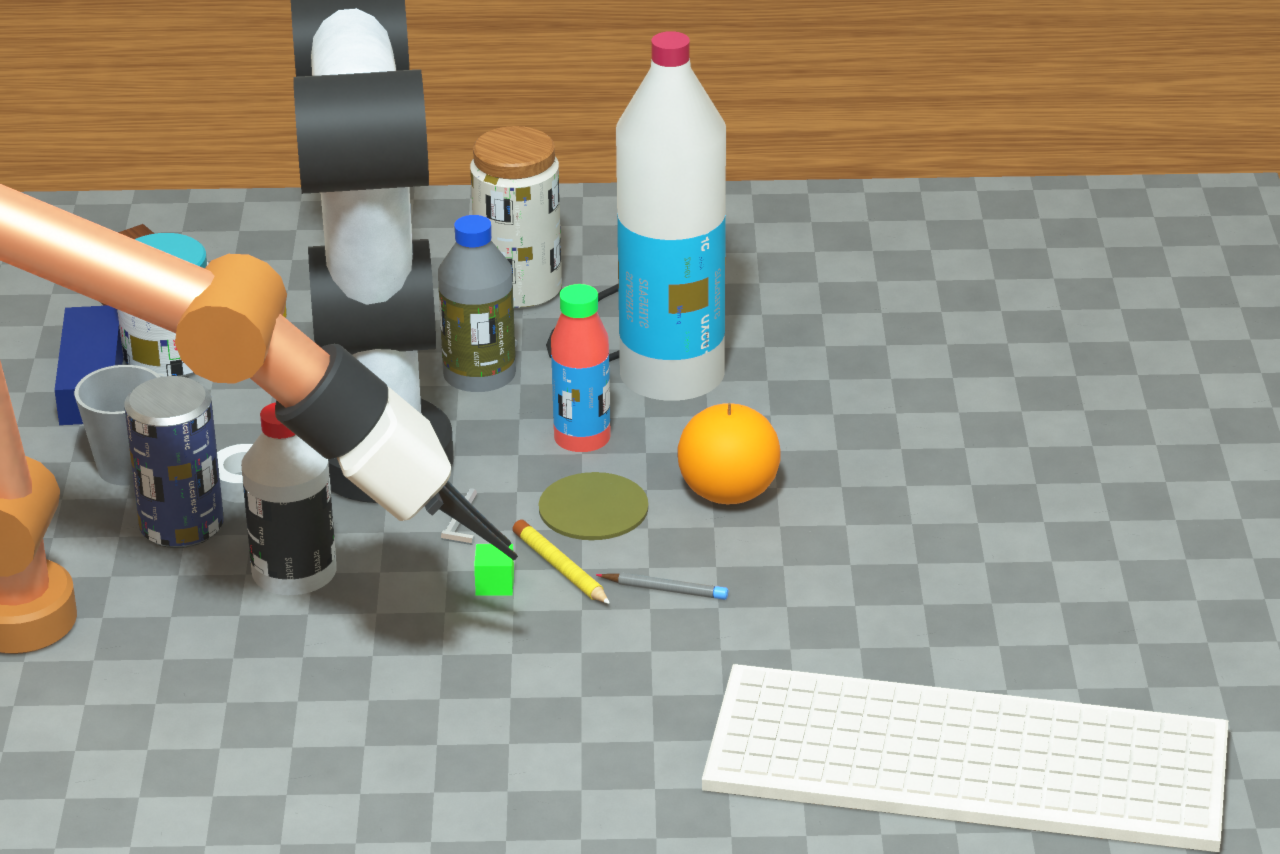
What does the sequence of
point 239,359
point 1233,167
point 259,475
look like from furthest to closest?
point 1233,167
point 259,475
point 239,359

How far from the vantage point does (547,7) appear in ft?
15.93

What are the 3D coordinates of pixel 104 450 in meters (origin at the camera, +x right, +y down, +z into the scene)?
(-0.424, 0.019, 2.513)

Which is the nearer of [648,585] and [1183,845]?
[1183,845]

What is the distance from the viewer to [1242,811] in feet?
7.21

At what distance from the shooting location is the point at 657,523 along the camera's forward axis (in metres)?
2.48

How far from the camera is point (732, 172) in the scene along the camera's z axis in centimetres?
442.9

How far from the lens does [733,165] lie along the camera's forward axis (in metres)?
4.45

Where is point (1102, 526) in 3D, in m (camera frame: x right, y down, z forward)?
(0.361, 0.078, 2.476)

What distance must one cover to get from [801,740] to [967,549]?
28.5cm

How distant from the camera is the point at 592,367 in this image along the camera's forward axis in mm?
2524

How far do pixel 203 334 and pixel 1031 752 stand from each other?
2.120ft

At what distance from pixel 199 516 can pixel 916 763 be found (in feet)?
1.99

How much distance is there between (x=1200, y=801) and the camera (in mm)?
2182

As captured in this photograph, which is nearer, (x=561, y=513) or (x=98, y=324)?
(x=561, y=513)

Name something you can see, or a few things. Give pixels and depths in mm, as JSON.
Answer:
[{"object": "bottle", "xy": [671, 230], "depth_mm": 2536}]

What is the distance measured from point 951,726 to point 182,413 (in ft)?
2.06

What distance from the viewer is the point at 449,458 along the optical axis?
2.53 metres
